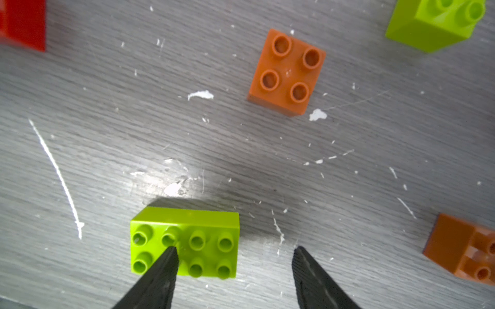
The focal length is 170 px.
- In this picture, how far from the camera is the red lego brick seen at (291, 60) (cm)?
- Roughly 8.6 centimetres
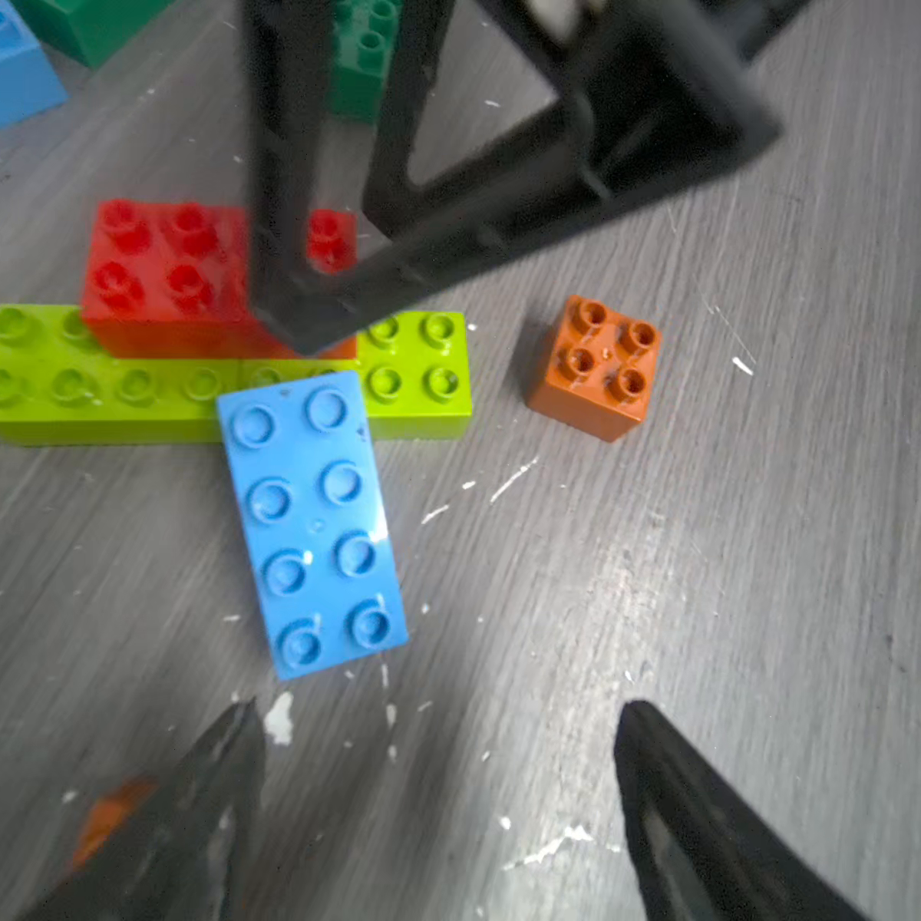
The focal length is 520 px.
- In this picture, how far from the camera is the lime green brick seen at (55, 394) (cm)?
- Roughly 12.6 centimetres
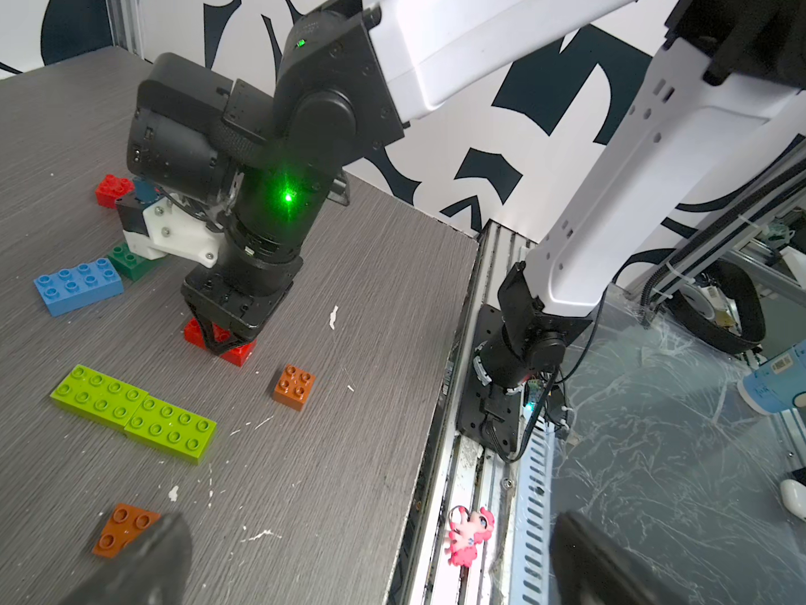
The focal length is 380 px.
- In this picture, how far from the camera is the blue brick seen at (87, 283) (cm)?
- Roughly 36.9 centimetres
